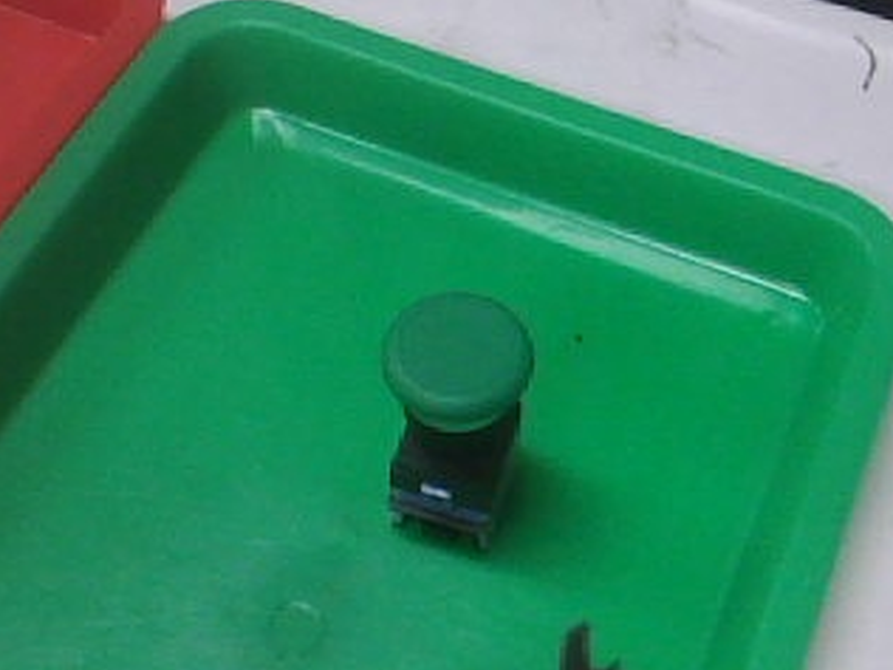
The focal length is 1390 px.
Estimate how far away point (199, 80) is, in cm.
46.5
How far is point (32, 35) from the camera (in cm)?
49.4
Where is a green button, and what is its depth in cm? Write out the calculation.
Position in the image: (459, 349)
Opposite edges: (385, 361), (532, 361)
Size in the image = 532 - 385 = 147 px
Real size ≈ 3.6 cm
Distance = focal length × real size / size in the image = 1390 × 3.6 / 147 = 34.0 cm
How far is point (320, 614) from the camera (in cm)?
38.6
